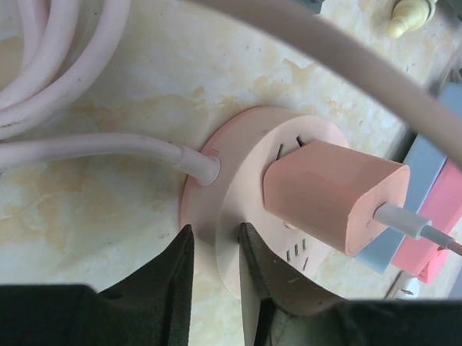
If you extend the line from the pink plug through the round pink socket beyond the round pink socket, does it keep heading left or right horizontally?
Left
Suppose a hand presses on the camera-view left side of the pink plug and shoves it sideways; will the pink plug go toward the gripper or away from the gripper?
Away from the gripper
